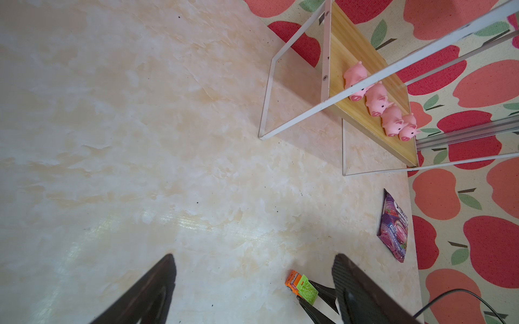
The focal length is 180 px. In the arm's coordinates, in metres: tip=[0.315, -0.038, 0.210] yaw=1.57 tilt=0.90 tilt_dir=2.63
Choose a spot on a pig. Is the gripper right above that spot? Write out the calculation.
Pig: pixel (377, 103)
Spot straight below the gripper: (179, 234)
Offset right in the picture: about 0.238 m
Offset up in the picture: about 0.178 m
Picture right, in the arm's axes = (cos(yaw), sin(yaw)) = (cos(1.57), sin(1.57)) = (0.001, 1.000)
Picture up, in the arm's axes = (-sin(yaw), cos(yaw)) = (-1.000, 0.001)
Move = offset right * picture right + offset up * picture up = 0.238 * (0.001, 1.000) + 0.178 * (-1.000, 0.001) = (-0.178, 0.238) m
Goal = tip + move = (0.315, -0.038) + (-0.178, 0.238) = (0.137, 0.200) m
Length of the move = sqrt((-0.178)^2 + 0.238^2) = 0.297 m
Lined up (within 0.02 m)? 0.297 >= 0.02, so no
